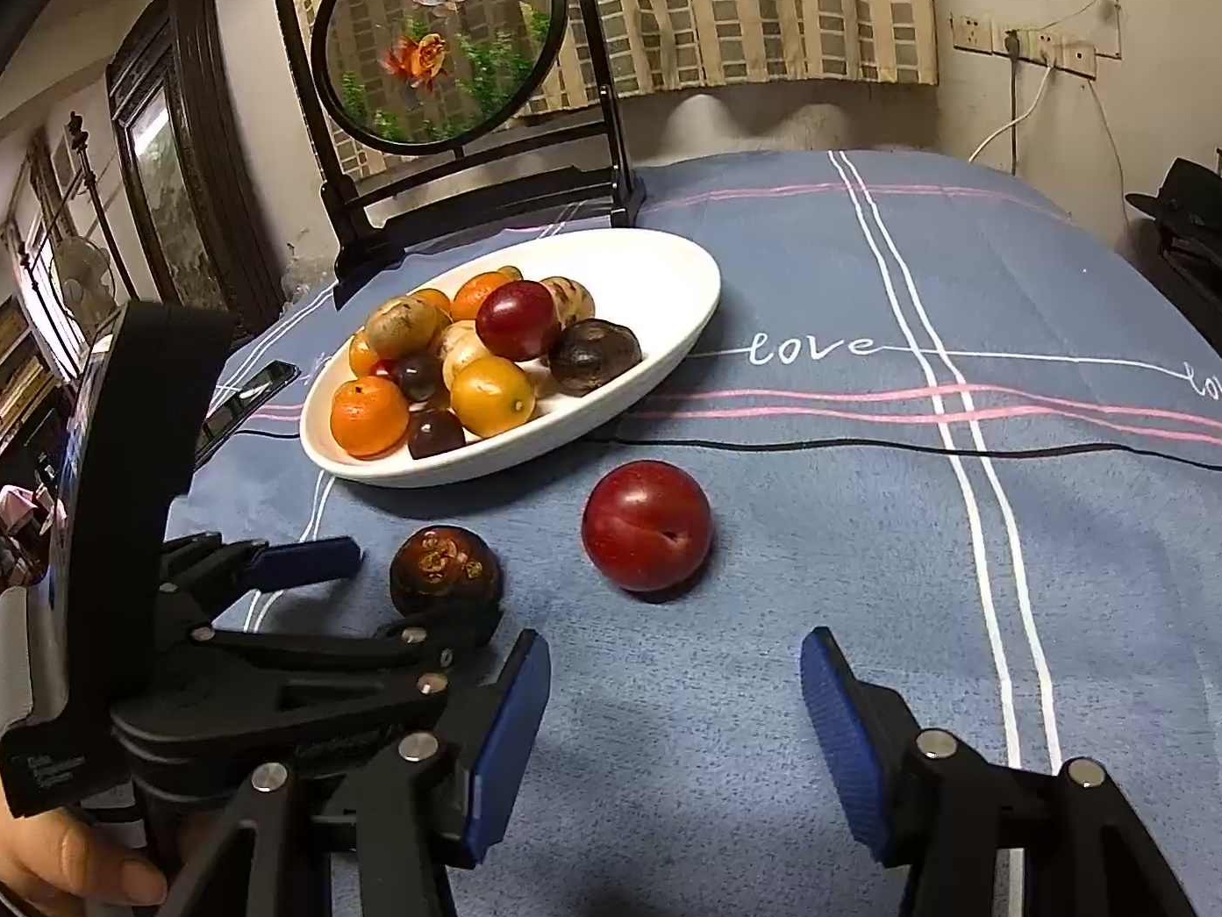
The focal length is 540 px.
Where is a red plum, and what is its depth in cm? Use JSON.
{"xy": [646, 524], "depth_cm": 15.8}
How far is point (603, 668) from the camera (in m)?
0.158
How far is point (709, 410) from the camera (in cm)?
23.5
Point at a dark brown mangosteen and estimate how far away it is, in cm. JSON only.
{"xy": [445, 569], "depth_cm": 17.6}
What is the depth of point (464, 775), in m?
0.070
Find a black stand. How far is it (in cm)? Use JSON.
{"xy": [458, 107], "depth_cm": 40.8}
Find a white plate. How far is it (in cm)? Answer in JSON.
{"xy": [677, 300], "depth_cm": 28.4}
